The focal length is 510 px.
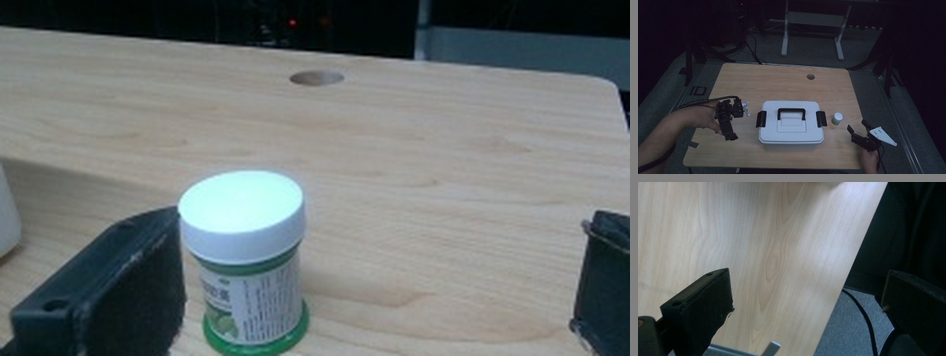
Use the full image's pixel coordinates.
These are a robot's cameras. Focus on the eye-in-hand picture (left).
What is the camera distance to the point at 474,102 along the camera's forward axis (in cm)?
40.6

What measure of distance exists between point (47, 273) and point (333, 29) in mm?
1675

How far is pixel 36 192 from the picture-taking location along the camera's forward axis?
28.9 centimetres

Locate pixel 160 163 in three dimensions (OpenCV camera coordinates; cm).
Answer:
(-9.6, -0.9, 32.0)

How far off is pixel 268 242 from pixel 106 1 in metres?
1.913

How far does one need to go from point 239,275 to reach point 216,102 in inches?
11.11

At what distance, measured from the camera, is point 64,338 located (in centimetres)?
6.0

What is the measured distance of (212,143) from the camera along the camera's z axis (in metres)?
0.343

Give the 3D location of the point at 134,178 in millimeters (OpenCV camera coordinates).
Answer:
(-105, 1, 301)

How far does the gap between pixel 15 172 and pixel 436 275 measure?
0.259m

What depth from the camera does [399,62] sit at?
51.4 cm

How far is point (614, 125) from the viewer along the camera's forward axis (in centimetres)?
35.6

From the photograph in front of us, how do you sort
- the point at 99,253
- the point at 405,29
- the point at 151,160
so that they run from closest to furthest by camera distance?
1. the point at 99,253
2. the point at 151,160
3. the point at 405,29

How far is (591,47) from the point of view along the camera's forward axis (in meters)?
1.217

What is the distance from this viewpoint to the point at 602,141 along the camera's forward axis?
1.091 feet

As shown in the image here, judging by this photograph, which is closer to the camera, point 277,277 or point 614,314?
point 614,314

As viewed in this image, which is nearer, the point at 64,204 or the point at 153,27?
the point at 64,204
